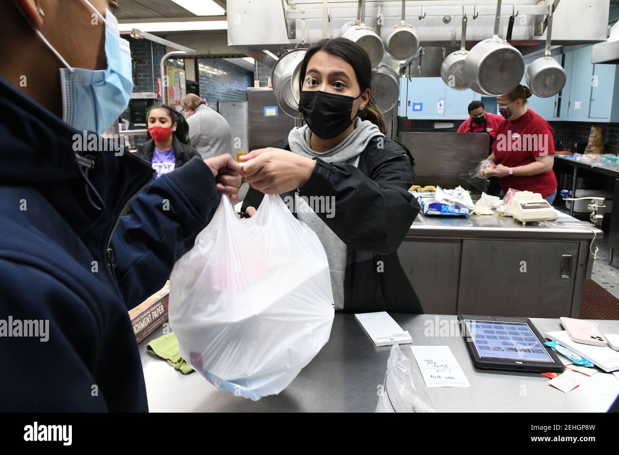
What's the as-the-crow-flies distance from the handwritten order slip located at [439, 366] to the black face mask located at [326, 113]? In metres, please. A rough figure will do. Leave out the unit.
0.7
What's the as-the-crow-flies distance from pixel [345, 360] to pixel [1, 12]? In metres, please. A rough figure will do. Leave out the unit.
0.9
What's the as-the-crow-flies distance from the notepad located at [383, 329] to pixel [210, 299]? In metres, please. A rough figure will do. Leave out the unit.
0.5
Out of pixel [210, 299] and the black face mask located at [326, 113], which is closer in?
pixel [210, 299]
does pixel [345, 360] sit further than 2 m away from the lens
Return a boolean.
false
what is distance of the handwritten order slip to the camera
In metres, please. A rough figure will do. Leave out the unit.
1.2
